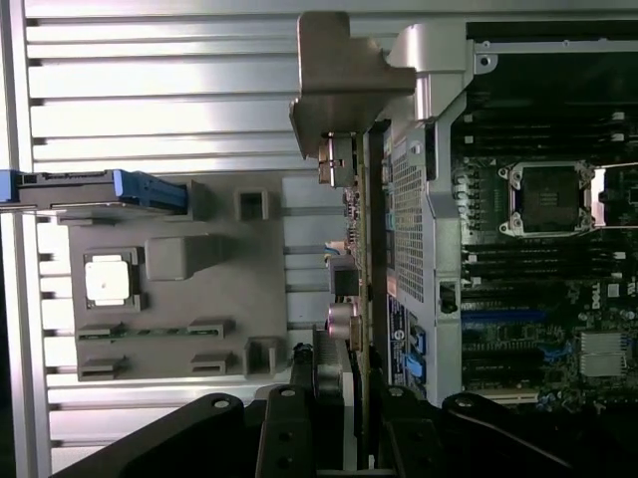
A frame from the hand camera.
[request] Planning a pinch grasp on the CPU socket at pixel (550, 193): how wide is it, in m? Just the number.
[reply] 0.082
[request] Estimate depth: the CPU socket at pixel (550, 193). Measure in m. Just the number.
[reply] 0.389
